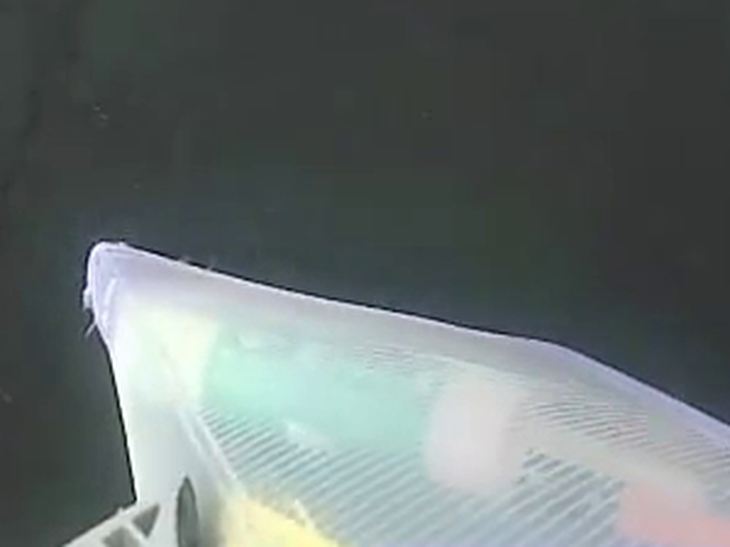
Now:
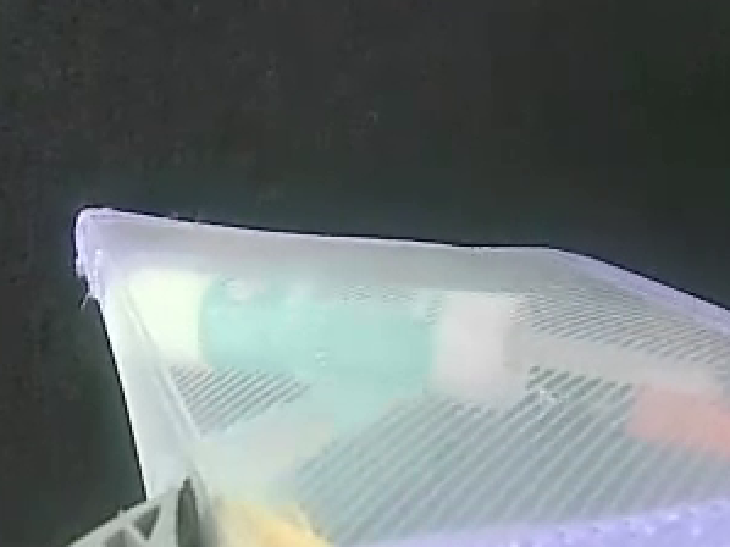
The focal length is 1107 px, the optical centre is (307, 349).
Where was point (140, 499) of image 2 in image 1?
out of view
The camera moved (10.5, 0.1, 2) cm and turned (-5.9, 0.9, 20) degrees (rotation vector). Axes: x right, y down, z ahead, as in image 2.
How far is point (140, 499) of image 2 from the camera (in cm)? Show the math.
Match in image 1: out of view, so can't triangulate
Depth: about 28.5 cm
